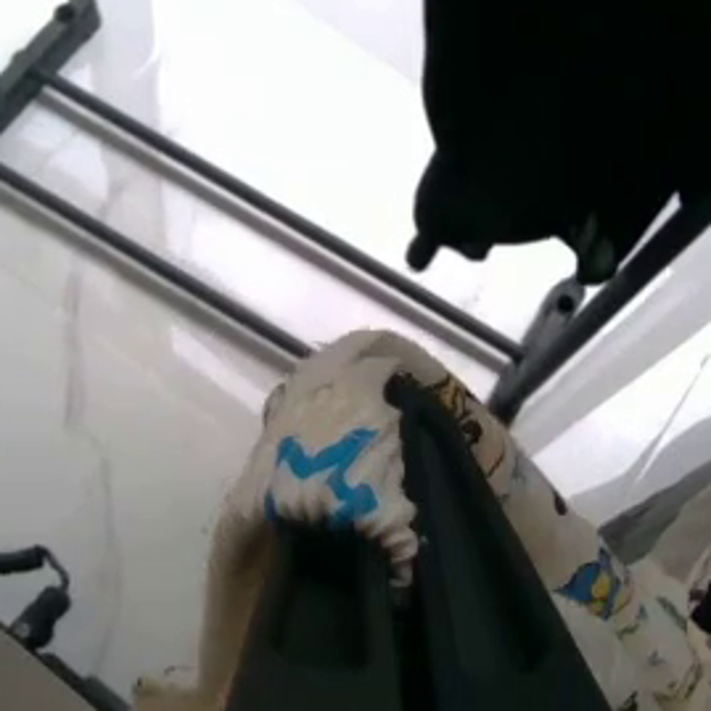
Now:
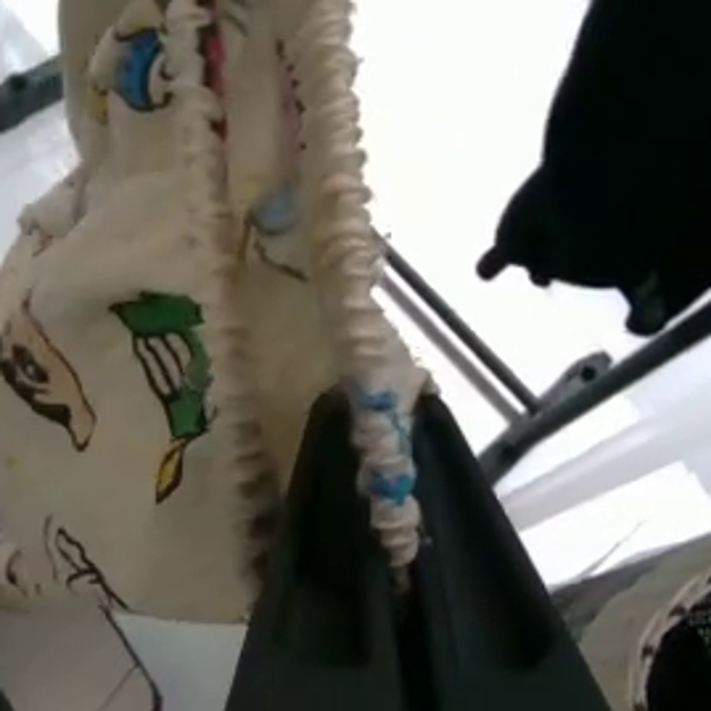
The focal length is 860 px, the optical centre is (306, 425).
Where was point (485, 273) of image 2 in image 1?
[416, 264]
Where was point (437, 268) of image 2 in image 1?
[382, 238]
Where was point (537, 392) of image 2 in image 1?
[518, 338]
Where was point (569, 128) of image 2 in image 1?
[448, 112]
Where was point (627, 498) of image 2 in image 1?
[639, 416]
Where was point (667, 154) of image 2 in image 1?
[559, 112]
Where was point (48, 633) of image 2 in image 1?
out of view
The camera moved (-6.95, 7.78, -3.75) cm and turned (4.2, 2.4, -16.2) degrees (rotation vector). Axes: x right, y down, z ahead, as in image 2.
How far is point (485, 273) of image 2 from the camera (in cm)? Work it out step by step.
Match in image 1: (416, 264)
Lens distortion: small
Without the rotation = (416, 264) rotated by (-4.2, -2.4, 16.2) degrees = (410, 360)
Disparity in y = 360 - 273 = 87 px
Pixels from centre = 360 - 425 = -65 px
Depth = (focal length * move down - pixels from centre * move ahead) / disparity = (860 * 7.78 - (-65) * (-3.75)) / 87 = (6690.8 - 243.75) / 87 = 6447.05 / 87 = 74.1 cm
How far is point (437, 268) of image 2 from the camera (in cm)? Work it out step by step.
Match in image 1: (382, 238)
Lens distortion: small
Without the rotation = (382, 238) rotated by (-4.2, -2.4, 16.2) degrees = (385, 326)
Disparity in y = 326 - 268 = 58 px
Pixels from centre = 326 - 425 = -99 px
Depth = (focal length * move down - pixels from centre * move ahead) / disparity = (860 * 7.78 - (-99) * (-3.75)) / 58 = (6690.8 - 371.25) / 58 = 6319.55 / 58 = 109.0 cm
